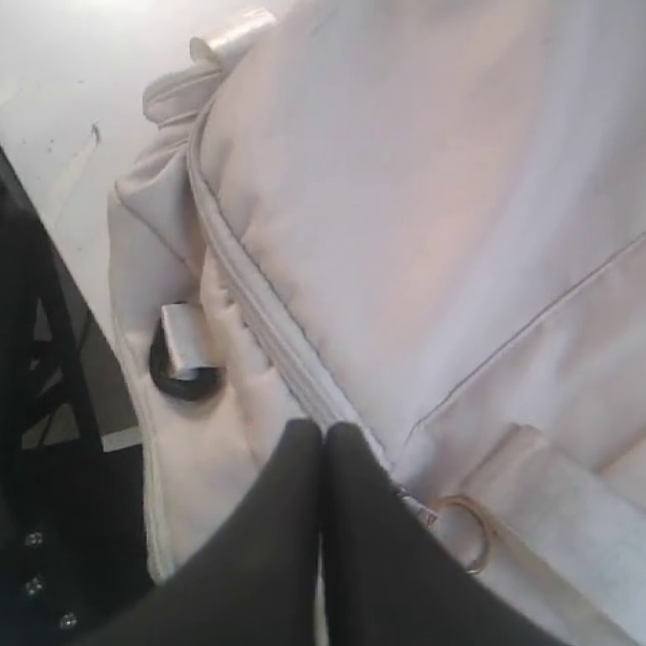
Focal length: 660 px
Moving the gripper left: does that take it toward the main zipper @ (265,315)? (Y/N)
Y.
Can you say whether moving the gripper left would take it toward the black buckle @ (181,365)? (Y/N)
Y.
